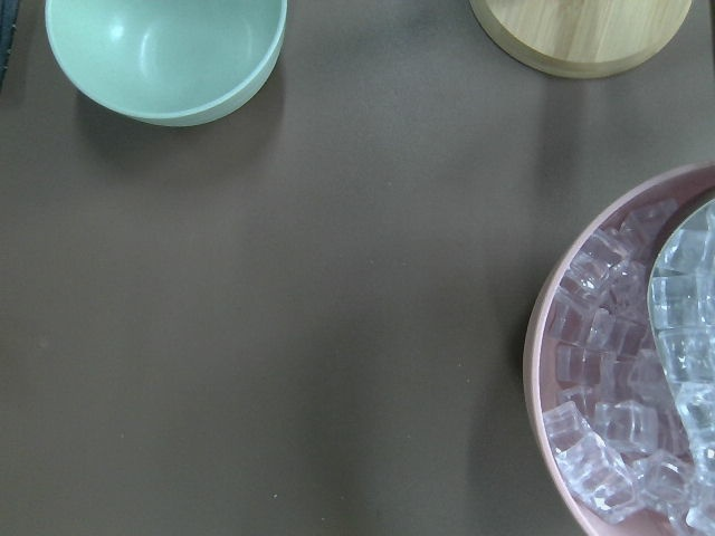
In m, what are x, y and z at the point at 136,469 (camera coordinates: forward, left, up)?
(0.317, 0.136, -0.125)

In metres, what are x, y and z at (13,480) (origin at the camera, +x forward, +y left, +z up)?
(0.317, 0.213, -0.133)

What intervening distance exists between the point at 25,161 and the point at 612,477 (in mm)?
393

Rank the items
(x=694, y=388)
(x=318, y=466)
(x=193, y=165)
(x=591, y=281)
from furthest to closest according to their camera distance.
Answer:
(x=193, y=165)
(x=318, y=466)
(x=591, y=281)
(x=694, y=388)

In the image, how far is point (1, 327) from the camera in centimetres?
32.7

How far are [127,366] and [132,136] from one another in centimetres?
14.9

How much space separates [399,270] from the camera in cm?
32.7

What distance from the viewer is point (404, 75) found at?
1.117 feet

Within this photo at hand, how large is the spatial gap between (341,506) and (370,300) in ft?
0.41

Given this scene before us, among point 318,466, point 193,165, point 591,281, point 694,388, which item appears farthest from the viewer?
point 193,165

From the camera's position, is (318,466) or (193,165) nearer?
(318,466)

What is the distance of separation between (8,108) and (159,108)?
11.0 centimetres

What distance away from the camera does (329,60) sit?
34.3cm

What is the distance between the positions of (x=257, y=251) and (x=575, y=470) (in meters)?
0.22

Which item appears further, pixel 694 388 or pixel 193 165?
pixel 193 165

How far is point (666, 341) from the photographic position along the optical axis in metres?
0.23

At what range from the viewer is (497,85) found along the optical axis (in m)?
0.34

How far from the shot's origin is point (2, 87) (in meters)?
0.34

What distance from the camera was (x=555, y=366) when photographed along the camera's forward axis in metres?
0.30

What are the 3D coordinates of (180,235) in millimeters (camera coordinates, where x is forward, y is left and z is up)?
(332, 115, 20)

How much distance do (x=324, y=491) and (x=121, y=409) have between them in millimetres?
136

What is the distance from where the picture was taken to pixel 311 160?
336 millimetres
